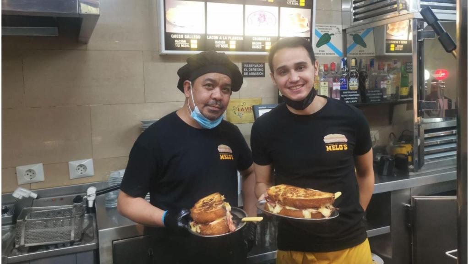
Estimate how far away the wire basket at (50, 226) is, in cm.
162.8
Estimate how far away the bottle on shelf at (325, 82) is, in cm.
251.2
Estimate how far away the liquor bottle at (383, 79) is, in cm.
258.8
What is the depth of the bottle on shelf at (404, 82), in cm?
244.7
